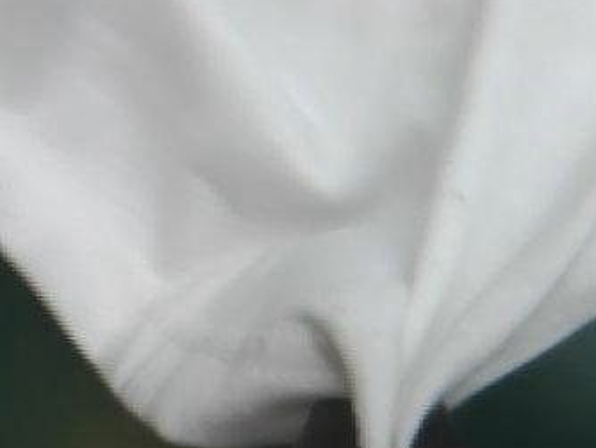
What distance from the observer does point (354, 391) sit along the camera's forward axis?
4.30 inches

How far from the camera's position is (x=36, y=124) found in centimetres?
18.0

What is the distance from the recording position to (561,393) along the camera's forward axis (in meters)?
0.190

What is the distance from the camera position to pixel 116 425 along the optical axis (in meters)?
0.212

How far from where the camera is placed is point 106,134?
17.7 cm

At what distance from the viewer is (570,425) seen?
0.189 meters

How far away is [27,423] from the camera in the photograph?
21.7cm

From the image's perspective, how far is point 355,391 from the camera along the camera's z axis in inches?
4.30

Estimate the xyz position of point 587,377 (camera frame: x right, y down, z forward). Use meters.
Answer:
(0.063, 0.034, 0.189)

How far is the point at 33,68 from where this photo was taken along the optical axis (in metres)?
0.181
